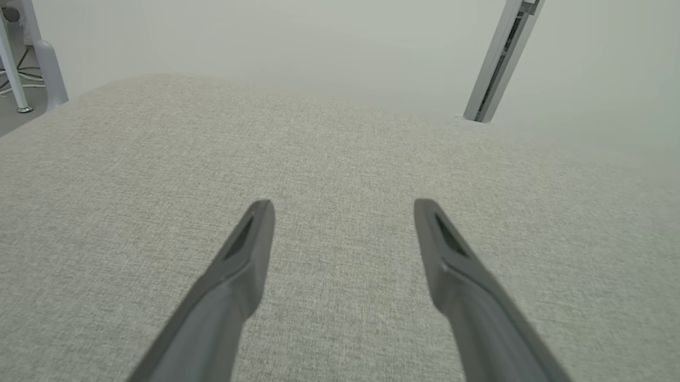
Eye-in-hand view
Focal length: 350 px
> Is the point at column 476, row 352 at a shallower depth than the point at column 354, row 298?
Yes.
> What depth would a depth sensor at the camera report for the point at column 665, row 311?
I'd estimate 22.2 centimeters.
> Please give distance of the point at column 665, row 311 from the point at column 354, row 298.
approx 20.3 centimeters
> What's the distance to the point at column 492, row 227 from the camera position?
26.3 centimeters.
> What is the direct line distance between the point at column 476, row 352 and the point at column 492, row 227?
My estimate is 21.6 centimeters.
> How far away does the point at column 329, row 58 sit from the point where this was shot?
72.9 centimeters or so.
> Which of the point at column 157, row 191 and the point at column 346, row 59 is the camera farther from?
The point at column 346, row 59, by depth.
